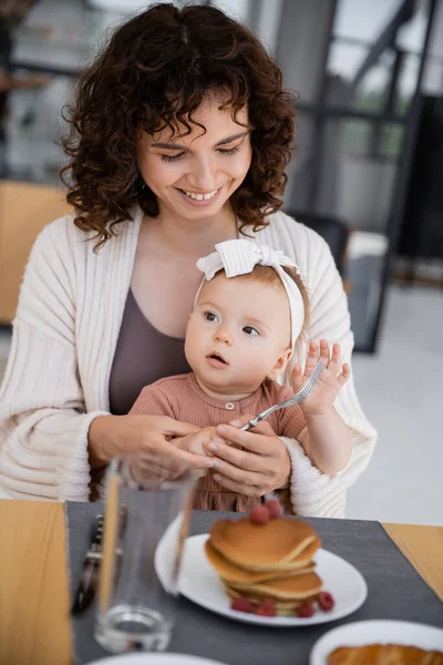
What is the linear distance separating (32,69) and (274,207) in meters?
3.39

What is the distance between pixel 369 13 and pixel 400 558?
4.65 meters

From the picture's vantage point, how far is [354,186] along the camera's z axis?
5.47m

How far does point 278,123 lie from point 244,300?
1.34 ft

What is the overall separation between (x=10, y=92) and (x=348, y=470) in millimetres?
3751

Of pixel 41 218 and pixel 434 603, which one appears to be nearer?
pixel 434 603

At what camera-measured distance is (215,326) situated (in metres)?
1.52

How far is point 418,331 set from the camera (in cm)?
679

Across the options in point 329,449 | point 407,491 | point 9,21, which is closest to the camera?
point 329,449

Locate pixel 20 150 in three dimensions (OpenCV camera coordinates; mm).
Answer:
(-1083, -982, 4918)

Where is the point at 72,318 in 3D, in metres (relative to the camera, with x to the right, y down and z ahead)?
(-0.28, -0.03, 1.74)

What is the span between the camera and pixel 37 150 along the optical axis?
16.1ft

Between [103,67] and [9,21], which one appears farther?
[9,21]

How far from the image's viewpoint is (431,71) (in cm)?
627

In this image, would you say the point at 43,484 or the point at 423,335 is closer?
the point at 43,484

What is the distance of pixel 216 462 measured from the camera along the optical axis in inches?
53.4

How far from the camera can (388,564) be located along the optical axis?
1.08m

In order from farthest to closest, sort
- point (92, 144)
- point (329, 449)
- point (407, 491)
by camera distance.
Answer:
1. point (407, 491)
2. point (92, 144)
3. point (329, 449)

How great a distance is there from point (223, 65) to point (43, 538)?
91 cm

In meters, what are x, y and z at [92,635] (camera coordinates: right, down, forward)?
(-0.12, 0.28, 0.84)

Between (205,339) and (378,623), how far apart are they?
0.72 metres

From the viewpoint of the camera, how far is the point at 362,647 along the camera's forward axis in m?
0.83

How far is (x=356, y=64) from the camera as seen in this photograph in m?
5.32
